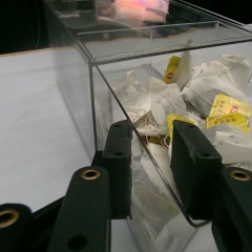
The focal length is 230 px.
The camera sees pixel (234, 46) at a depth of 18.9 cm.
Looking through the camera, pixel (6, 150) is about 23.2 cm away.
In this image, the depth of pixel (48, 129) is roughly 25.8 cm.
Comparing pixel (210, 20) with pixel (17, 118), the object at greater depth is pixel (17, 118).
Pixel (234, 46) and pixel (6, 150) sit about 23.5 cm from each other.
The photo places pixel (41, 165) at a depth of 21.9 cm.
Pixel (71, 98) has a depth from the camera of 23.8 cm.
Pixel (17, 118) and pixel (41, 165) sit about 8.6 cm from each other.
